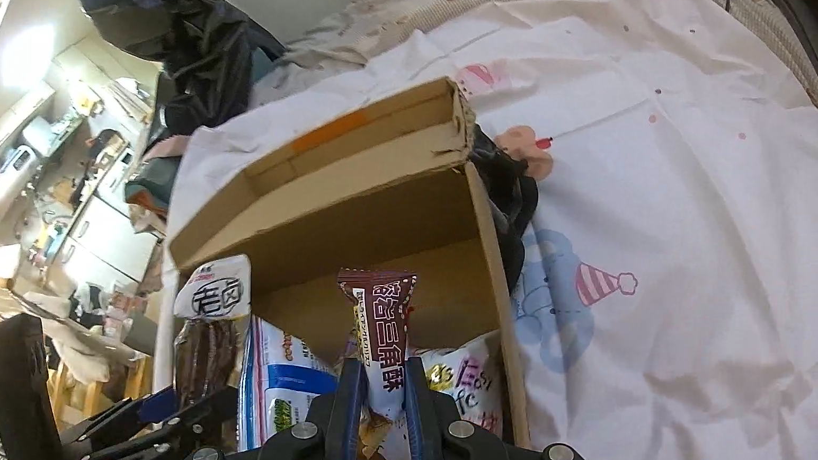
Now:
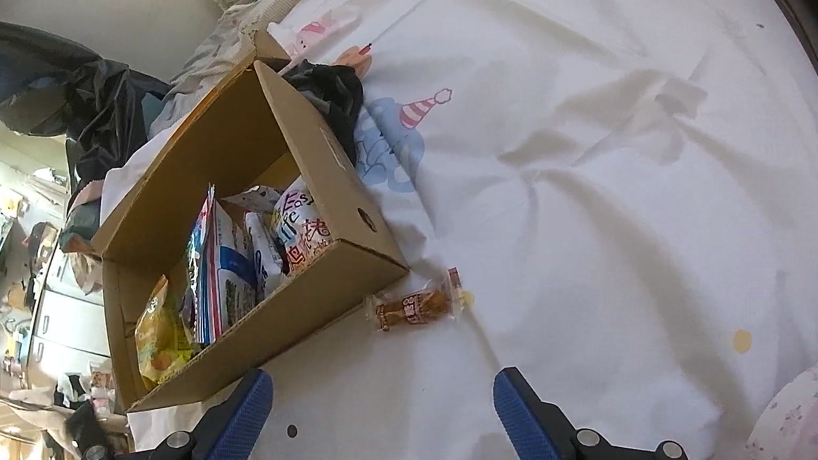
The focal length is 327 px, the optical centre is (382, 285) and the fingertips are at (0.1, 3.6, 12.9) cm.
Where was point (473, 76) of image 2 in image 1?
[659, 274]
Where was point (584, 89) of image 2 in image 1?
[742, 358]
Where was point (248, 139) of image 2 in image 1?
[412, 228]
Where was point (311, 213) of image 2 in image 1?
[488, 402]
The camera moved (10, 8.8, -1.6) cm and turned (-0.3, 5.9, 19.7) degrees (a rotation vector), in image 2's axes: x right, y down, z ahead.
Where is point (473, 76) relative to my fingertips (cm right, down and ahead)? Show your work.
In image 1: (659, 274)
Lens distortion: too large to triangulate
Depth: about 21.4 cm
Right of the camera: about 7.2 cm
Down from the camera: about -16.6 cm
From the fingertips = (right, down, depth) - fingertips = (7.2, -16.6, 21.4) - (0.1, 3.6, 12.9) = (7.1, -20.2, 8.5) cm
Between the fingers? no
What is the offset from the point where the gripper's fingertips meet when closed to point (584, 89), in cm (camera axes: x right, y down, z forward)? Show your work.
In image 1: (742, 358)
Lens distortion: too large to triangulate
Depth: about 15.2 cm
Right of the camera: about 13.0 cm
Down from the camera: about -12.6 cm
From the fingertips = (right, down, depth) - fingertips = (13.0, -12.6, 15.2) - (0.1, 3.6, 12.9) = (12.9, -16.2, 2.3) cm
Between the fingers? no
